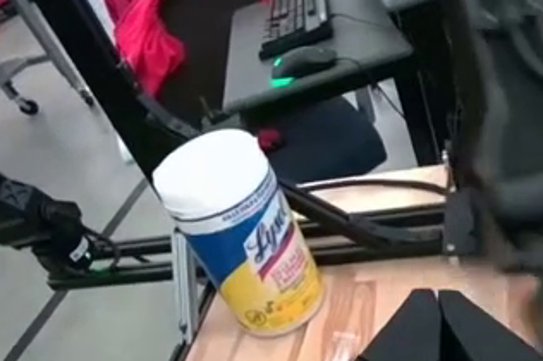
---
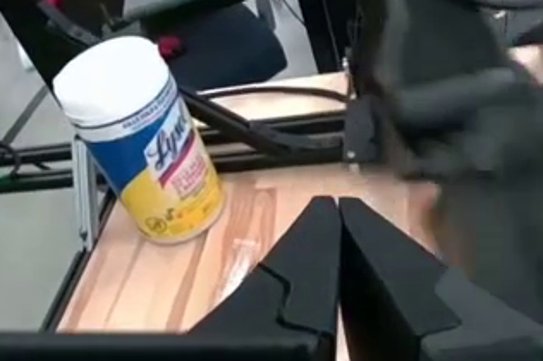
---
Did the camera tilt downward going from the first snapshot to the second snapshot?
yes
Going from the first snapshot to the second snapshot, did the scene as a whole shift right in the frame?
no
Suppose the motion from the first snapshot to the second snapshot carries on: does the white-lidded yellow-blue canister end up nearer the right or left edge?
left
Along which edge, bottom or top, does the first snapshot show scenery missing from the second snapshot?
top
